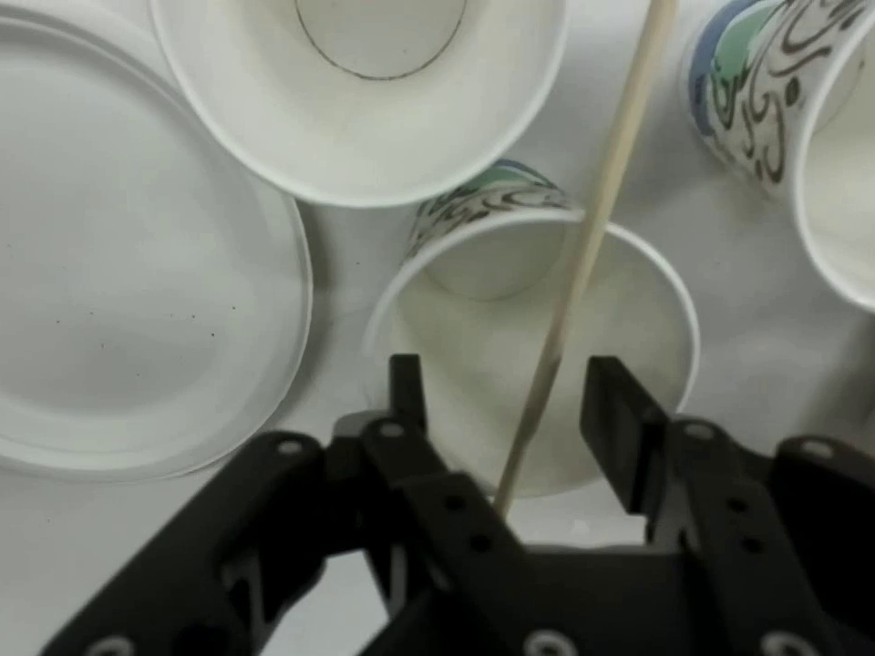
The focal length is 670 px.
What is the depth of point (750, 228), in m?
0.273
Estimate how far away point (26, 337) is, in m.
0.310
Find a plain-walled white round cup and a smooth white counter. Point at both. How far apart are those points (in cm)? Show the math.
Plain-walled white round cup: pixel (357, 137), depth ≈ 19.4 cm
Smooth white counter: pixel (2, 566), depth ≈ 39.1 cm
Gap in the image plane ≈ 28.9 cm
Depth gap = 39.1 − 19.4 = 19.7 cm
Total distance = √(gap in the image plane² + depth gap²) = √(28.9² + 19.7²) = 35.0 cm
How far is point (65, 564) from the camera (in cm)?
38.7
